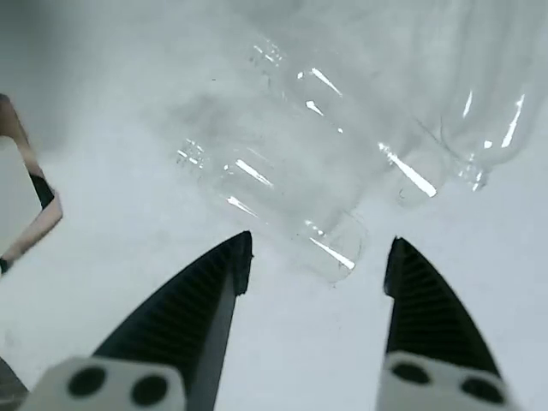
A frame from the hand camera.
Query: I want to know how far the uncapped bottle at (275, 188) is from the camera. In centimeters, please.
Result: 23.0 cm.
Query: Estimate depth: the spot at (57, 233). In centimeters, please.
Result: 22.6 cm.
Query: is the spot at (97, 379) more distant from the lens than the spot at (97, 39)
Result: No.
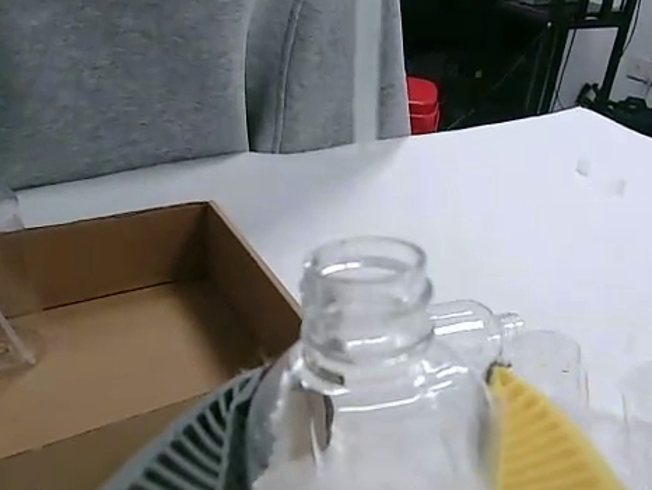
Query: I want to know how far the spot at (118, 62) is from the camera. In centimeters, please.
Result: 47.9 cm.
Query: Estimate depth: the cardboard box at (109, 249). In centimeters, please.
Result: 35.5 cm.
Query: is the spot at (444, 268) more distant from the lens than the spot at (23, 381)
Result: Yes.
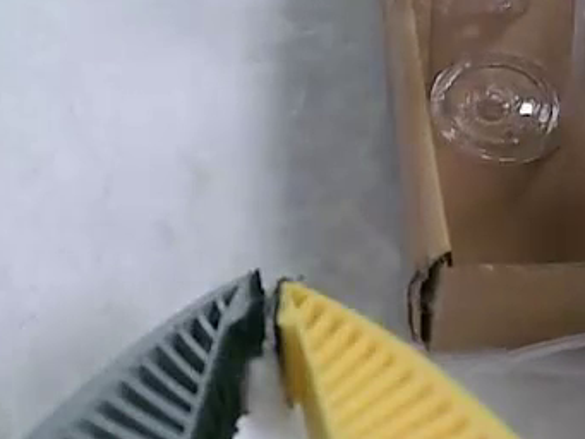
Query: I want to know how far the spot at (287, 110) is from the camera. In centimeters, please.
Result: 24.9 cm.
Query: Estimate depth: the spot at (244, 95). In centimeters, please.
Result: 25.2 cm.
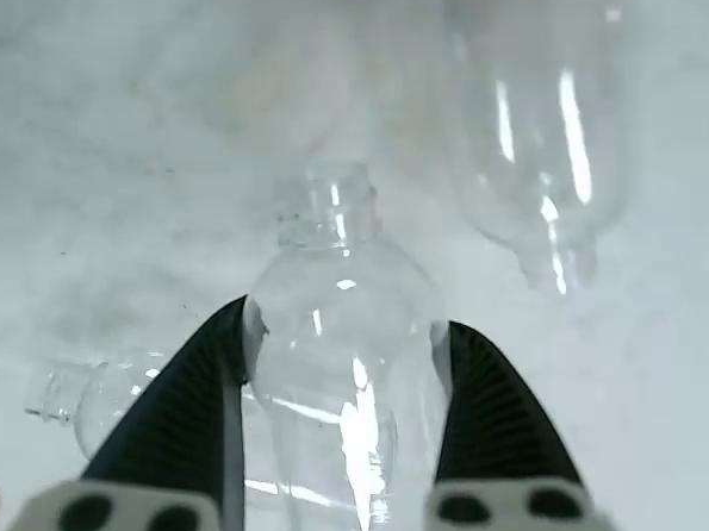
Query: I want to know how far the spot at (568, 295) is from the camera. In centimeters, please.
Result: 17.8 cm.
Query: Estimate depth: the spot at (91, 243). In centimeters, please.
Result: 16.4 cm.
